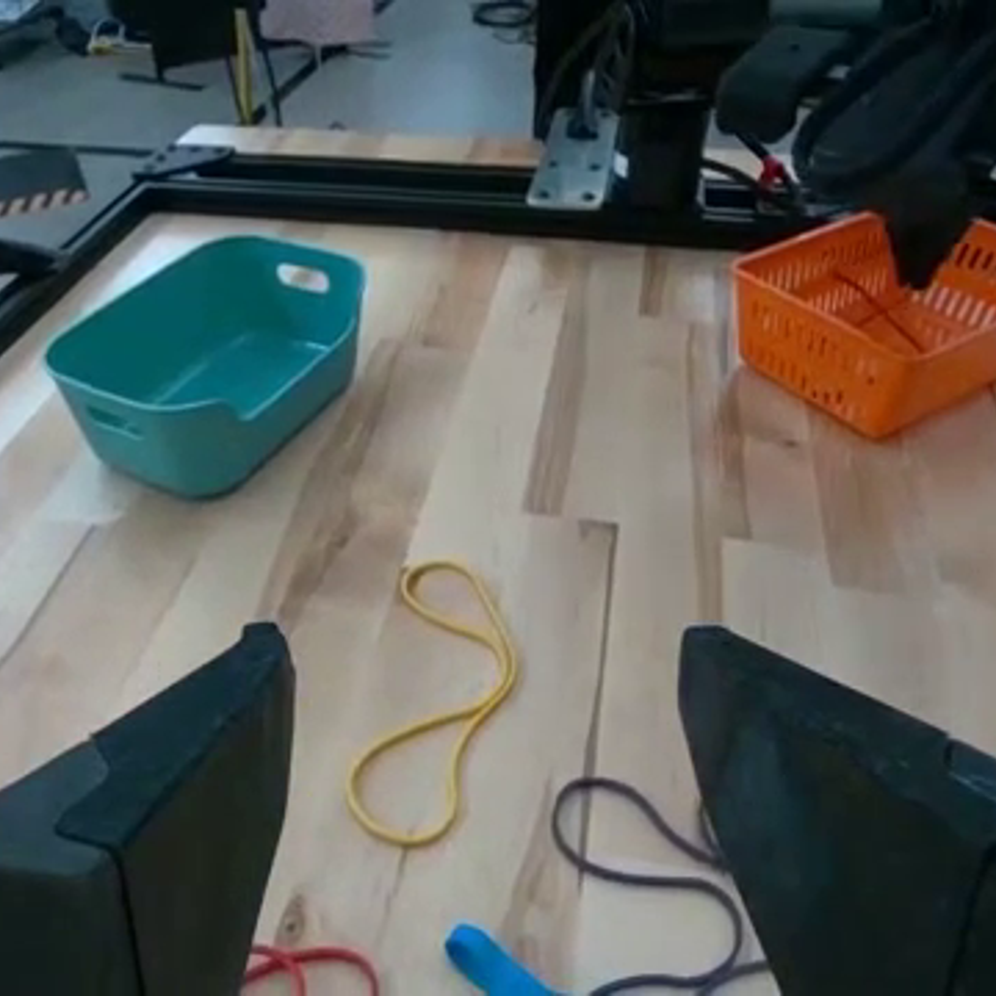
The span of the teal basket near (200, 369) from edge to edge is 0.163 metres.
Of the orange basket near (883, 349) and the teal basket near (200, 369), the one sitting further away is the teal basket.
